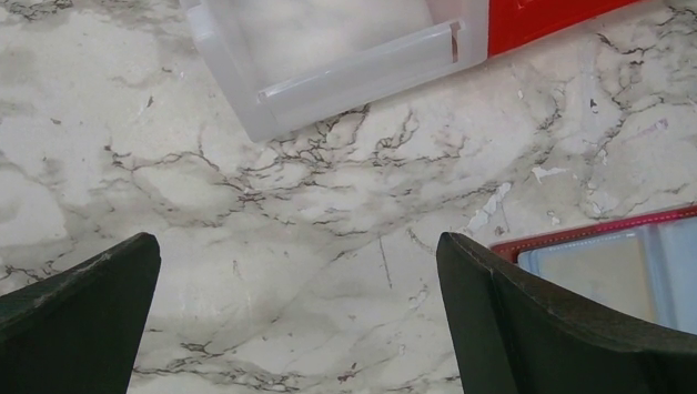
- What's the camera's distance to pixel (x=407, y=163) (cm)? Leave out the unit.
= 26.4
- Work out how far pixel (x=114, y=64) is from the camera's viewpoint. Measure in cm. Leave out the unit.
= 25.7
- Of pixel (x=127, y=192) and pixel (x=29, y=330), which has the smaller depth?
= pixel (x=29, y=330)
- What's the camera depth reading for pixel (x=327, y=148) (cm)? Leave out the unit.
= 26.3
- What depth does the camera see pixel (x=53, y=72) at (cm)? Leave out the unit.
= 25.7
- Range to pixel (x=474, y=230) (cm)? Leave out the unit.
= 26.8
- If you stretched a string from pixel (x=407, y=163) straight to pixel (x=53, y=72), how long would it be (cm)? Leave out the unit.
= 20.4
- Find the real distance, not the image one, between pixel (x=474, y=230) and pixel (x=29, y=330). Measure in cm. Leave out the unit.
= 22.6
